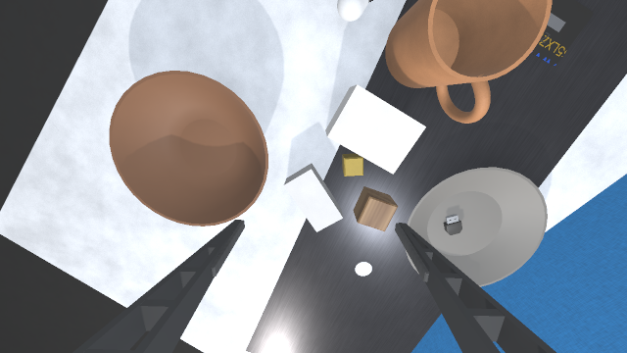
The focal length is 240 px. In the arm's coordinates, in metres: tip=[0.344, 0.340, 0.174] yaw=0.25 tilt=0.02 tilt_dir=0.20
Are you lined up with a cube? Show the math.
Cube: pixel (353, 165)
Going straight down, the gripper lands at: (317, 152)
Gap right in the picture: about 0.040 m
Gap up in the picture: about -0.010 m
Picture right, in the arm's axes = (cos(yaw), sin(yaw)) = (cos(0.25), sin(0.25)) = (0.969, 0.247)
Picture up, in the arm's axes = (-sin(yaw), cos(yaw)) = (-0.247, 0.969)
Move = gap right * picture right + gap up * picture up = 0.040 * (0.969, 0.247) + (-0.010) * (-0.247, 0.969) = (0.041, 0.000) m
New position = tip + move = (0.344, 0.340) + (0.041, 0.000) = (0.385, 0.340) m
Distance to move = sqrt(0.041^2 + 0.000^2) = 0.041 m
Lined up (within 0.02 m)? 0.041 >= 0.02, so no
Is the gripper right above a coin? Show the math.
Coin: pixel (362, 268)
Going straight down, the gripper lands at: (317, 152)
Gap right in the picture: about 0.064 m
Gap up in the picture: about -0.165 m
Picture right, in the arm's axes = (cos(yaw), sin(yaw)) = (cos(0.25), sin(0.25)) = (0.969, 0.247)
Picture up, in the arm's axes = (-sin(yaw), cos(yaw)) = (-0.247, 0.969)
Move = gap right * picture right + gap up * picture up = 0.064 * (0.969, 0.247) + (-0.165) * (-0.247, 0.969) = (0.103, -0.144) m
New position = tip + move = (0.344, 0.340) + (0.103, -0.144) = (0.447, 0.196) m
Distance to move = sqrt(0.103^2 + (-0.144)^2) = 0.177 m
Lined up (within 0.02 m)? 0.177 >= 0.02, so no
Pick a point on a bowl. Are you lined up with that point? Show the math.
Bowl: pixel (188, 148)
Going straight down, the gripper lands at: (317, 152)
Gap right in the picture: about -0.153 m
Gap up in the picture: about 0.004 m
Picture right, in the arm's axes = (cos(yaw), sin(yaw)) = (cos(0.25), sin(0.25)) = (0.969, 0.247)
Picture up, in the arm's axes = (-sin(yaw), cos(yaw)) = (-0.247, 0.969)
Move = gap right * picture right + gap up * picture up = -0.153 * (0.969, 0.247) + 0.004 * (-0.247, 0.969) = (-0.149, -0.034) m
New position = tip + move = (0.344, 0.340) + (-0.149, -0.034) = (0.195, 0.306) m
Distance to move = sqrt((-0.149)^2 + (-0.034)^2) = 0.153 m
Lined up (within 0.02 m)? 0.153 >= 0.02, so no
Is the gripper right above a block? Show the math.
Block: pixel (313, 197)
Going straight down, the gripper lands at: (317, 152)
Gap right in the picture: about -0.004 m
Gap up in the picture: about -0.048 m
Picture right, in the arm's axes = (cos(yaw), sin(yaw)) = (cos(0.25), sin(0.25)) = (0.969, 0.247)
Picture up, in the arm's axes = (-sin(yaw), cos(yaw)) = (-0.247, 0.969)
Move = gap right * picture right + gap up * picture up = -0.004 * (0.969, 0.247) + (-0.048) * (-0.247, 0.969) = (0.008, -0.048) m
New position = tip + move = (0.344, 0.340) + (0.008, -0.048) = (0.352, 0.292) m
Distance to move = sqrt(0.008^2 + (-0.048)^2) = 0.049 m
Lined up (within 0.02 m)? 0.049 >= 0.02, so no
